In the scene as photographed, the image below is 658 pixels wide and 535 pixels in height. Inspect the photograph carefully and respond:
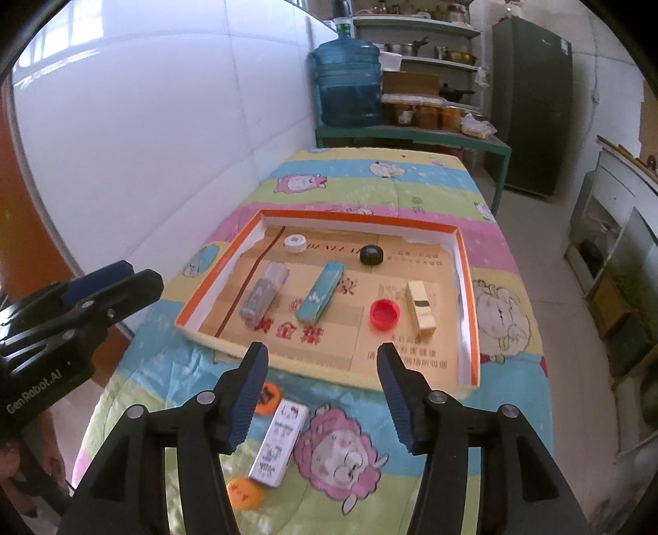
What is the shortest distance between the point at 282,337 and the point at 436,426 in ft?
0.671

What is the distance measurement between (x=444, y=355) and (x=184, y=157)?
0.450m

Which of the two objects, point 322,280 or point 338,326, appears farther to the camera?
point 322,280

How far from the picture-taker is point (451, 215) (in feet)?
1.271

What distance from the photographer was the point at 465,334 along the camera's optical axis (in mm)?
219

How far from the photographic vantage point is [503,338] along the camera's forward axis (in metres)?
0.220

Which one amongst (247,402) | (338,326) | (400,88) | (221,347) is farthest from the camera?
(400,88)

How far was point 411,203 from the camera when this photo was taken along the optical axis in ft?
1.379

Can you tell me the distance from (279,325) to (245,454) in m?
0.137

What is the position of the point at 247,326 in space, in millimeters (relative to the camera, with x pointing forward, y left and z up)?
(267, 84, -49)

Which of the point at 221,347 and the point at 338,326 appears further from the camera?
the point at 338,326

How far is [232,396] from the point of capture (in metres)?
0.078

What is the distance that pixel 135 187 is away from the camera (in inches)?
9.99

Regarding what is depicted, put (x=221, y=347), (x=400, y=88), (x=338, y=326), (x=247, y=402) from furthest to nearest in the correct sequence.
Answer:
(x=400, y=88) > (x=338, y=326) > (x=221, y=347) > (x=247, y=402)

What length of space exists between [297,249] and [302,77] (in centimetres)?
76.4

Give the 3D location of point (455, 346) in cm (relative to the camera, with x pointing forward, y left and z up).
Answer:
(22.2, -13.0, -6.4)

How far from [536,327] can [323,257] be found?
0.288 metres

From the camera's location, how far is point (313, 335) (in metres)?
0.251

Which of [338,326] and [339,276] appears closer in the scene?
[338,326]

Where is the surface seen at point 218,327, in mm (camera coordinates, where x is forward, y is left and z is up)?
(269, 120, -53)

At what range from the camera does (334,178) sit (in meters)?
0.517

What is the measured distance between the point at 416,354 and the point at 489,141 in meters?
0.993

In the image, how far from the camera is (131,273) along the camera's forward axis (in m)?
0.143
